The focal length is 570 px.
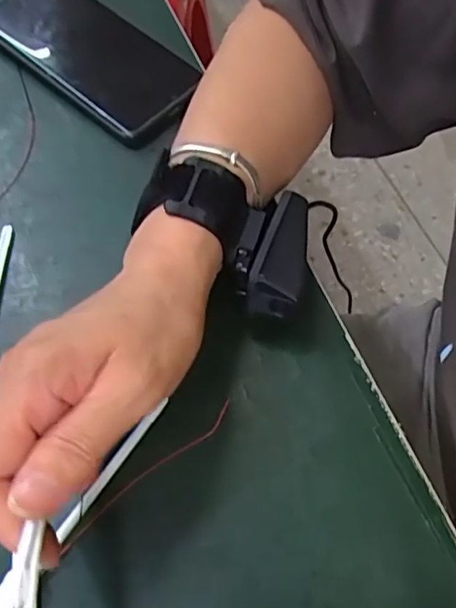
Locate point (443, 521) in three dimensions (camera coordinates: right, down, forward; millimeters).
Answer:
(103, 104, 261)

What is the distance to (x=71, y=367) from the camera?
216mm

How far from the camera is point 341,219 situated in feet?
4.147

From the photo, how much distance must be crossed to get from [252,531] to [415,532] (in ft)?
0.256

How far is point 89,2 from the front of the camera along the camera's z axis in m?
0.445

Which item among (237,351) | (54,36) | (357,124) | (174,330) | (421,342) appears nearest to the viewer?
(174,330)

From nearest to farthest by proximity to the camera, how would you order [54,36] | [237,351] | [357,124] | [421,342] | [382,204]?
1. [237,351]
2. [357,124]
3. [54,36]
4. [421,342]
5. [382,204]

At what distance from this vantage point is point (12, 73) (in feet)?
1.370

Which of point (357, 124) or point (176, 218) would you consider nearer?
point (176, 218)

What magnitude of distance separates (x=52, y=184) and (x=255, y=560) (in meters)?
0.259

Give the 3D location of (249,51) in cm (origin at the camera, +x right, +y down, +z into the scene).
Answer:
(1.2, -14.0, 33.1)

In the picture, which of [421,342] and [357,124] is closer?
[357,124]

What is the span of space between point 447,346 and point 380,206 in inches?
36.57

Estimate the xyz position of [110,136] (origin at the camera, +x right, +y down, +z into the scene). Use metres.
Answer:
(-0.076, -0.108, 0.387)

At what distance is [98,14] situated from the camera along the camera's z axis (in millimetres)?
435

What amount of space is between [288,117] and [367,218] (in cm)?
96.1

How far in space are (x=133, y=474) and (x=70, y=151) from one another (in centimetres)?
21.9

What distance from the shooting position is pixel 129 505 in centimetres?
27.4

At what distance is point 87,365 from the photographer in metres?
0.217

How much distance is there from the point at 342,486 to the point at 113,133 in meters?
0.265

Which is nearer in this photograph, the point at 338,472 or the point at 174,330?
the point at 174,330

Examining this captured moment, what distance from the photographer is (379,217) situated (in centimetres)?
125.5

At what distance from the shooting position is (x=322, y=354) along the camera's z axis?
308 mm
